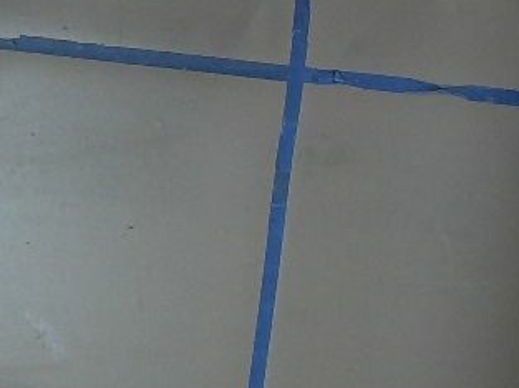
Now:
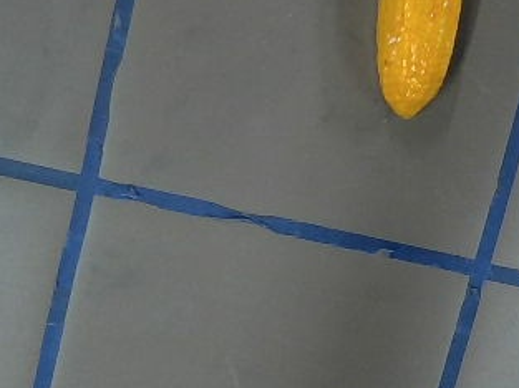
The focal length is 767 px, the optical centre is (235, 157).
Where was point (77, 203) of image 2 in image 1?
[288, 91]
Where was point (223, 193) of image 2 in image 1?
[418, 68]
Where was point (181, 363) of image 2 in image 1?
[394, 231]
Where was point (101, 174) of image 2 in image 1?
[308, 63]
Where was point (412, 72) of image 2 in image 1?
out of view
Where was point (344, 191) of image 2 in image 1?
out of view
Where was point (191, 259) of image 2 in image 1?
[395, 133]
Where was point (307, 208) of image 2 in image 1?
[498, 74]
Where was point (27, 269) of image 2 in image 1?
[249, 157]
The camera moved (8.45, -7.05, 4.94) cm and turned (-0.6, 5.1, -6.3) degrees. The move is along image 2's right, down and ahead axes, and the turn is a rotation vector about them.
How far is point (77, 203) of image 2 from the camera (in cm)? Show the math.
Match in image 1: (288, 91)
Lens distortion: small
Corrected for the turn = (288, 91) rotated by (0.6, -5.1, 6.3) degrees = (227, 86)
Shift in x = 227 - 77 = 150 px
Pixels from centre = 227 - 235 = -8 px
Depth = (focal length * move right - pixels from centre * move ahead) / shift = (767 * 8.45 - (-8) * 4.94) / 150 = (6481.15 - (-39.52)) / 150 = 6520.67 / 150 = 43.5 cm
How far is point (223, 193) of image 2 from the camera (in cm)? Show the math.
Match in image 1: (418, 68)
Lens distortion: small
Corrected for the turn = (418, 68) rotated by (0.6, -5.1, 6.3) degrees = (356, 78)
Shift in x = 356 - 223 = 133 px
Pixels from centre = 356 - 235 = 121 px
Depth = (focal length * move right - pixels from centre * move ahead) / shift = (767 * 8.45 - 121 * 4.94) / 133 = (6481.15 - 597.74) / 133 = 5883.41 / 133 = 44.2 cm
